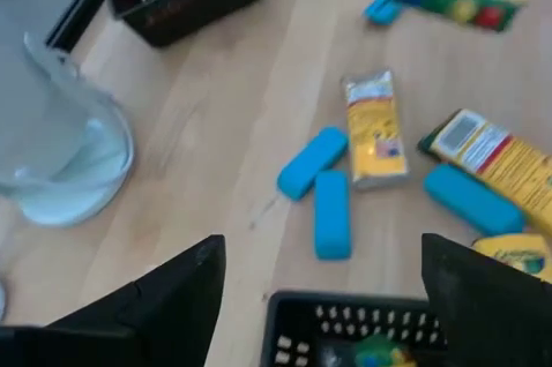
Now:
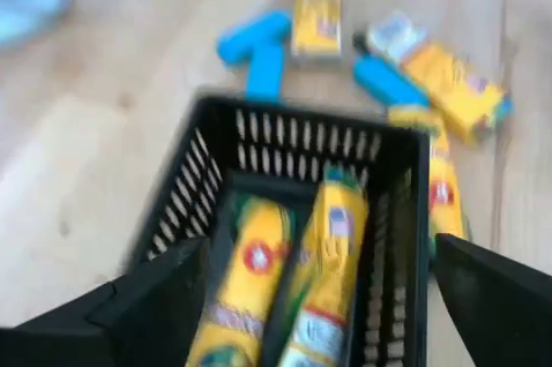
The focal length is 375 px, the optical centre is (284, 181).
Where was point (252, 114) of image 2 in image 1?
[327, 304]
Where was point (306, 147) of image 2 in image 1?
[393, 321]
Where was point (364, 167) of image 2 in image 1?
hidden
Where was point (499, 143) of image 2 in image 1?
out of view
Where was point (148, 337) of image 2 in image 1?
on the gripper
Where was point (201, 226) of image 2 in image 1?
out of view
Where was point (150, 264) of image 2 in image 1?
on the gripper
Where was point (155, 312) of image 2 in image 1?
on the gripper
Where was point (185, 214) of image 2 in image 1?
out of view
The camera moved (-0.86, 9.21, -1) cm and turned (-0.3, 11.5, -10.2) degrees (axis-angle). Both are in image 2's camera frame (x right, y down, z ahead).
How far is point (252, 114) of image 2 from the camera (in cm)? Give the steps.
Match in image 1: (327, 304)
Lens distortion: small
Corrected for the turn = (327, 304) rotated by (0.3, -11.5, 10.2) degrees = (229, 301)
Shift in y = 301 - 114 = 187 px
Pixels from centre = 301 - 181 = 120 px
Depth = (focal length × move down - pixels from centre × move ahead) / shift = (375 × 9.21 - 120 × (-1)) / 187 = (3453.75 - (-120)) / 187 = 3573.75 / 187 = 19.1 cm
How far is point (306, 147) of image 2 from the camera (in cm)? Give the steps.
Match in image 1: (393, 321)
Lens distortion: small
Corrected for the turn = (393, 321) rotated by (0.3, -11.5, 10.2) degrees = (290, 325)
Shift in y = 325 - 147 = 178 px
Pixels from centre = 325 - 181 = 144 px
Depth = (focal length × move down - pixels from centre × move ahead) / shift = (375 × 9.21 - 144 × (-1)) / 178 = (3453.75 - (-144)) / 178 = 3597.75 / 178 = 20.2 cm
